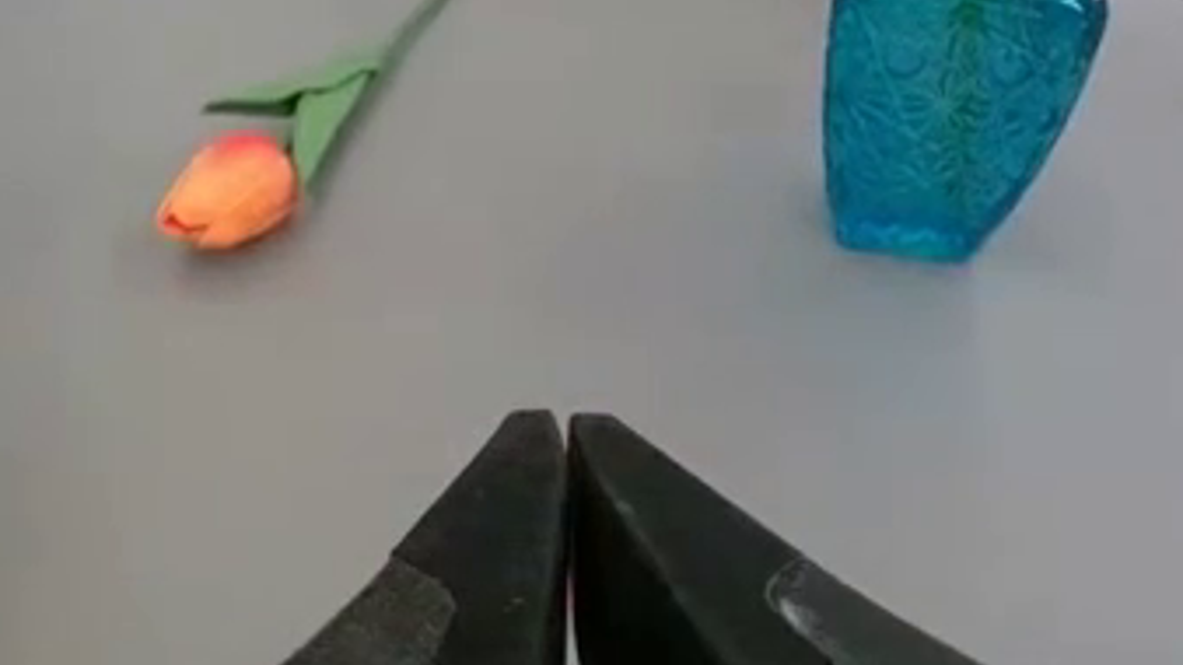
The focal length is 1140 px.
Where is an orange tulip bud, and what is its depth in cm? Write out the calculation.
Location: (229, 197)
Opposite edges: (169, 190), (295, 190)
Size in the image = 295 − 169 = 126 px
Actual size ≈ 3.8 cm
Distance = focal length × actual size / size in the image = 1140 × 3.8 / 126 = 34.4 cm
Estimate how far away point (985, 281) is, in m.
0.343
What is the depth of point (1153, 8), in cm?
47.2
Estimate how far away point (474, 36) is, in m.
0.477
